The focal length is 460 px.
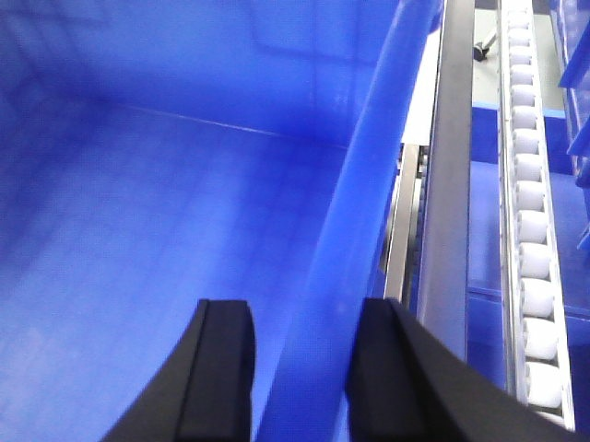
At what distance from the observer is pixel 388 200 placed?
0.471 feet

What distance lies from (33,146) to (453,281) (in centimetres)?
33.9

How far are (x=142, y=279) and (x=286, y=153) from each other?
0.422ft

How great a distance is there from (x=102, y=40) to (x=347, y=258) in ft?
1.033

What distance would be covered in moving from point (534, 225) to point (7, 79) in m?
0.460

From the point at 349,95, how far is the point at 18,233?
24.6 centimetres

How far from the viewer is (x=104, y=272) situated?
294 millimetres

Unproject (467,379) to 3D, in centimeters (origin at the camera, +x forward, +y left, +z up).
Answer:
(7.8, -3.0, -3.0)

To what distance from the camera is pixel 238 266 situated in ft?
0.956

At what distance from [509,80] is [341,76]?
328mm

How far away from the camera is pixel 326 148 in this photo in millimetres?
318

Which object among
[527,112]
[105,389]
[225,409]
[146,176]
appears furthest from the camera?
[527,112]

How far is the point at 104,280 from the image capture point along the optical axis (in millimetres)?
290

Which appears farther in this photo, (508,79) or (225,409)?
(508,79)

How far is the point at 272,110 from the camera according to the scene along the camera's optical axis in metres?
0.317

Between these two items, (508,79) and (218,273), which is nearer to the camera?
(218,273)

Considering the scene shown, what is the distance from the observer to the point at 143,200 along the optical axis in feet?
1.056

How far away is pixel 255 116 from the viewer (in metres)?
0.323

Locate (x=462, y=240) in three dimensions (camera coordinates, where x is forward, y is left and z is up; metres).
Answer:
(0.354, -0.131, -0.027)

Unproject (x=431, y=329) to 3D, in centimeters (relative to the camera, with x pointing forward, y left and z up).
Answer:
(30.4, -9.2, -8.2)

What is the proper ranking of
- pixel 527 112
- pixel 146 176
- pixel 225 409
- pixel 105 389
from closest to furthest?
pixel 225 409 < pixel 105 389 < pixel 146 176 < pixel 527 112

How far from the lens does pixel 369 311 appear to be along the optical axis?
0.108m

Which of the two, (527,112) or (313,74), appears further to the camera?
(527,112)
